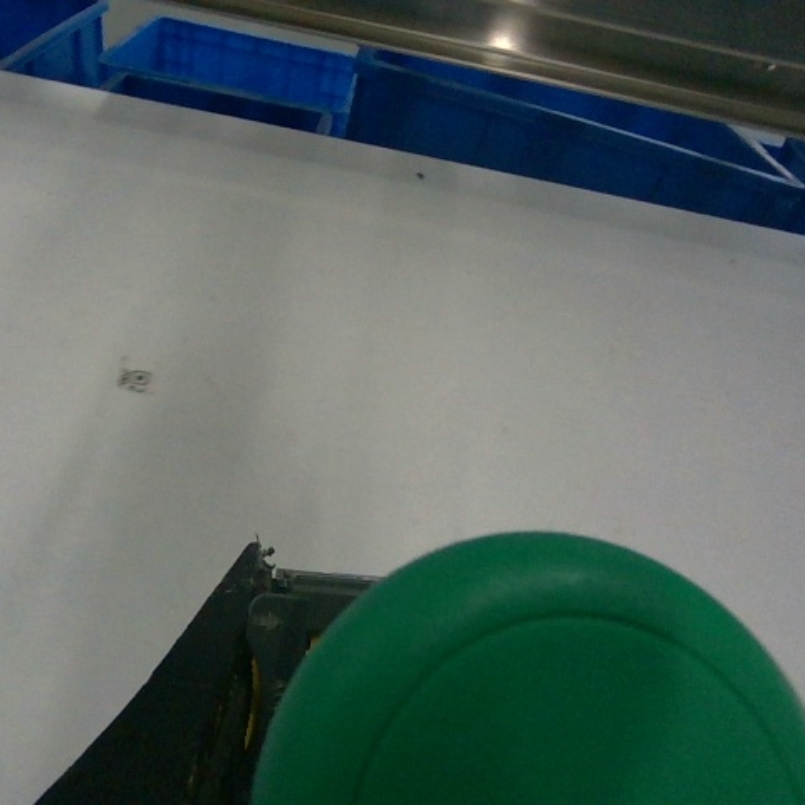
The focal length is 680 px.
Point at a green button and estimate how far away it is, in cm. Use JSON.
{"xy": [550, 680], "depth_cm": 5.9}
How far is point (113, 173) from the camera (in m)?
0.397
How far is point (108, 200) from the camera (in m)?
0.381
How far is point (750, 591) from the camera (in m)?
0.289
